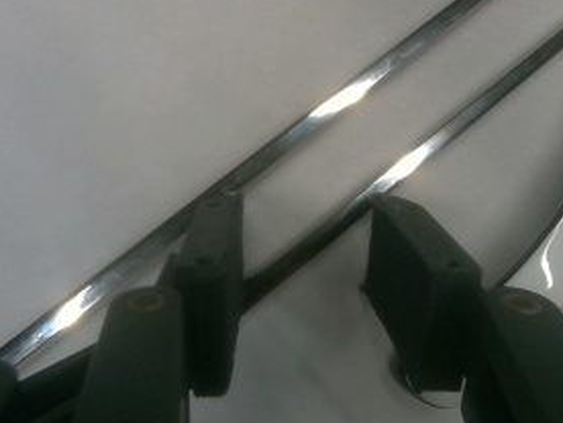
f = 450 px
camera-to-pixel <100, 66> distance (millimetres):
107
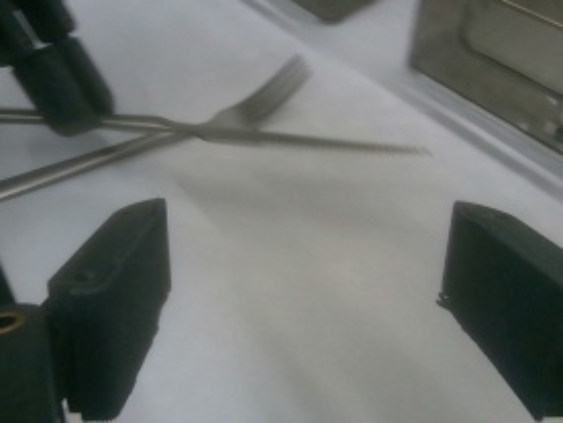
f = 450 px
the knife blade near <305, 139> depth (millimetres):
244
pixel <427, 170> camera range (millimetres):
227
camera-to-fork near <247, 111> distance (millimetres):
256
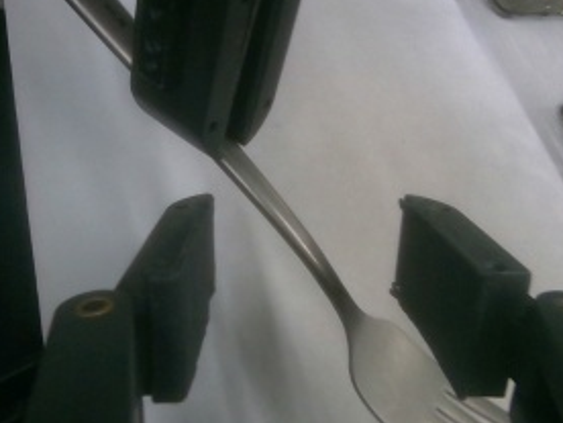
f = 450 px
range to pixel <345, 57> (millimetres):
195
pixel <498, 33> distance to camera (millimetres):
241
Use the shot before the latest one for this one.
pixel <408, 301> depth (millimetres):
189
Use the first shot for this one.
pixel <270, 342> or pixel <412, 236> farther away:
pixel <270, 342>
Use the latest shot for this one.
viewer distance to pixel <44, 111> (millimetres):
139
